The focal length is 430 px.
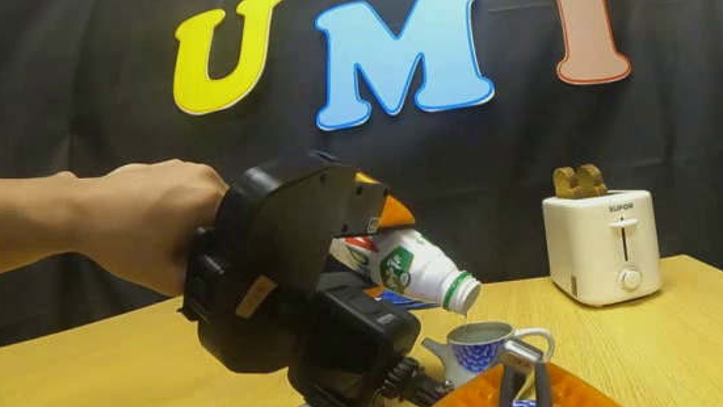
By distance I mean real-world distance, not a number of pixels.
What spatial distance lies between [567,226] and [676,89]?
44.5cm

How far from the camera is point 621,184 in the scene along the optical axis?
2.184 ft

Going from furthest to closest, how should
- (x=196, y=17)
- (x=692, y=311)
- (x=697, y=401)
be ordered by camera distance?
(x=196, y=17) > (x=692, y=311) > (x=697, y=401)

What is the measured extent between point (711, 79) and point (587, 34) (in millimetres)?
275

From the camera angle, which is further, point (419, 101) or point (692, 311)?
point (419, 101)

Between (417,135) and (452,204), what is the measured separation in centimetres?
16.1

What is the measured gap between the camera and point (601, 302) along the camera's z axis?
457mm

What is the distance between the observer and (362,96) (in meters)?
0.806

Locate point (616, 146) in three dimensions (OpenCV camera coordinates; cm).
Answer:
(47.4, -12.4, 66.7)

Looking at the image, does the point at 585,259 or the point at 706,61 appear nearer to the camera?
the point at 585,259

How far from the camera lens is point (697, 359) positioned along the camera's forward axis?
24.3cm

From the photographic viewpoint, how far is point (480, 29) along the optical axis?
734mm

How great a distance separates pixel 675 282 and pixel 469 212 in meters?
0.402

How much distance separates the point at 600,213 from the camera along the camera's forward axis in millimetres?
452

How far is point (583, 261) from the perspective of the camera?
0.472 metres

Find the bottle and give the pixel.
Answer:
(404, 267)

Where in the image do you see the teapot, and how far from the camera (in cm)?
(480, 349), 29.6 cm

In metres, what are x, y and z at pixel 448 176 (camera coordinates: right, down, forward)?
(0.162, -0.057, 0.766)

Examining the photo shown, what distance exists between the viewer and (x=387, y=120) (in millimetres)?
793
